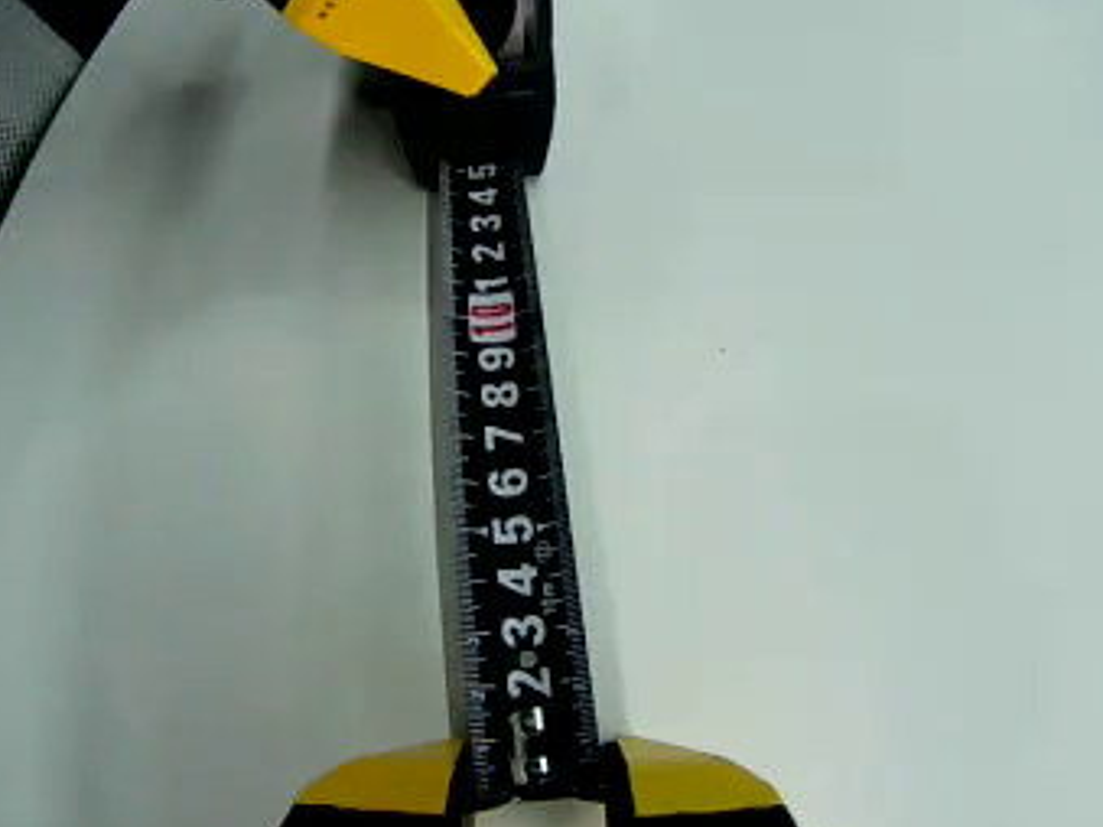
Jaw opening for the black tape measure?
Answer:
Approximately 0.022 m.
